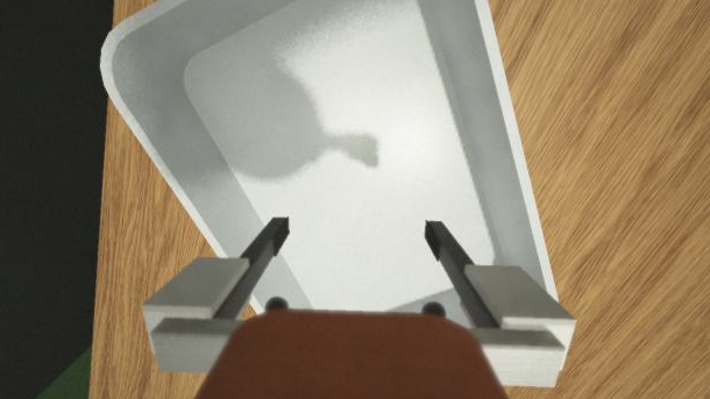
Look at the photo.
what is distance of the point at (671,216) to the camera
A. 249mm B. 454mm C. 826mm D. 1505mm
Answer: A.
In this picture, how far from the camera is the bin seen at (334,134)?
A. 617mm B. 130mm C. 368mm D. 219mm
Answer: D.
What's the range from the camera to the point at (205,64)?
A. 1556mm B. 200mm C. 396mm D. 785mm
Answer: B.
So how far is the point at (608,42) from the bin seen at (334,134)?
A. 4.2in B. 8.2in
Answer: B.
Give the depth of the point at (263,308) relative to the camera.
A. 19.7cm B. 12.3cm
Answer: A.
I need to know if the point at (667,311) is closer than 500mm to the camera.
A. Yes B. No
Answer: A.
